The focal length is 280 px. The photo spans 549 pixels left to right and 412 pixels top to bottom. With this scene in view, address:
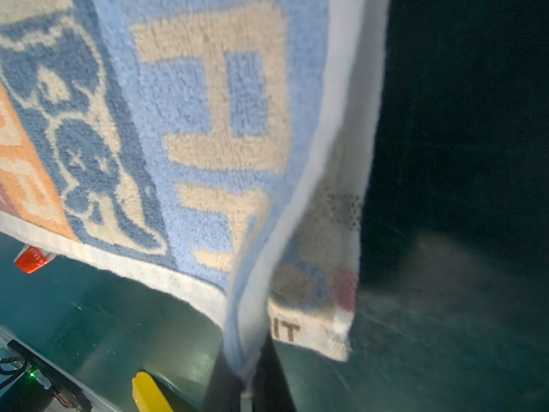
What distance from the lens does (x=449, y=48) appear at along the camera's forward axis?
0.054 metres

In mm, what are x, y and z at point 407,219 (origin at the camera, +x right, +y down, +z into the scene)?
(32, 3, 75)

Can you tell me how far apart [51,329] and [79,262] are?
198mm

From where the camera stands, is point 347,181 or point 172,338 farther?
point 172,338

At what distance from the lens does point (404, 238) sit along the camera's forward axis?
0.078 meters

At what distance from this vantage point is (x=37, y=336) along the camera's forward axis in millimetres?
338

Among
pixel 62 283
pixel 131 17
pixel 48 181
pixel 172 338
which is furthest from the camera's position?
pixel 62 283

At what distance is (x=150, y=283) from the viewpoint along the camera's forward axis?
0.391 feet

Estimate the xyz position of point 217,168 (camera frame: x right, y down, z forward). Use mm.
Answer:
(-16, -10, 76)

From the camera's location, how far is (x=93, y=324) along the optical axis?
219 mm

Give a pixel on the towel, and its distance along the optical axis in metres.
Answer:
(183, 102), 0.068 metres

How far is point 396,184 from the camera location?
0.233ft

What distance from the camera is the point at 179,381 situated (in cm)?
19.8

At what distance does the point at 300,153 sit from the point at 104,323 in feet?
0.719

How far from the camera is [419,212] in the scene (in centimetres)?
7.3

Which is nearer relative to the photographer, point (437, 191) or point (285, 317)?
point (437, 191)

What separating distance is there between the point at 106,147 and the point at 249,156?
53 mm

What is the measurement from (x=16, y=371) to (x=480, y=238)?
64.2 cm
